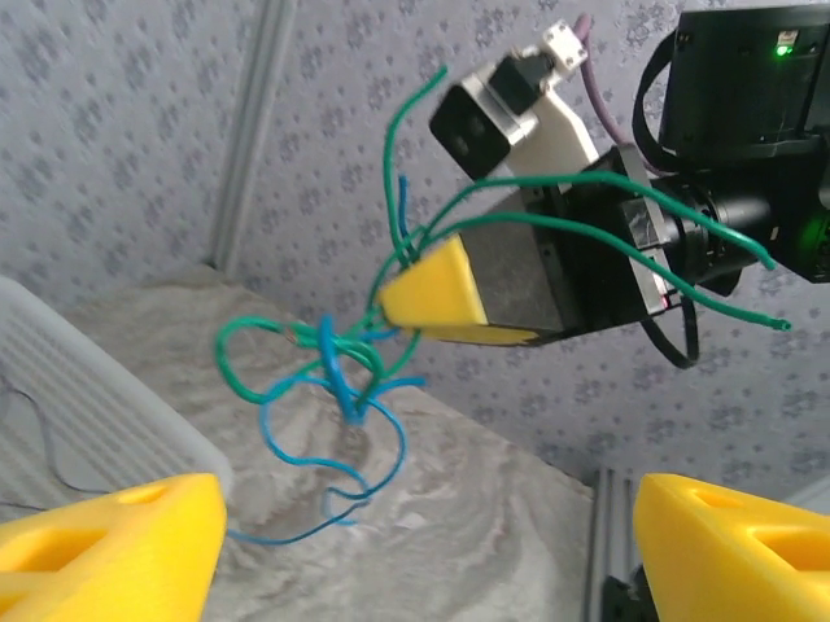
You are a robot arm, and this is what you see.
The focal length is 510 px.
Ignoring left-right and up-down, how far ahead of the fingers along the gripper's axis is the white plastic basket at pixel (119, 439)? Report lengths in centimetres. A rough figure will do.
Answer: 27
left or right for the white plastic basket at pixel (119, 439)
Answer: left
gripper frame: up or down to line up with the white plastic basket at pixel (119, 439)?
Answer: down
